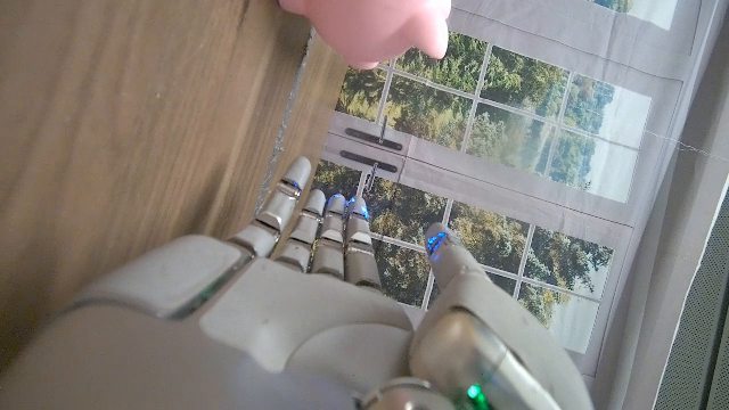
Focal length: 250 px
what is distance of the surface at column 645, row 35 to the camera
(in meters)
0.570 m
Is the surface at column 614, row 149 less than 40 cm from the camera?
nope
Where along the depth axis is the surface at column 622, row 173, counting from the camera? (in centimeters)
57.3 cm
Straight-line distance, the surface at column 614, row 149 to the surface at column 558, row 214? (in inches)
7.3 in
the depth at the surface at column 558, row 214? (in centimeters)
56.7 cm
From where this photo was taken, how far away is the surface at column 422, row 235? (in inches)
21.5 in
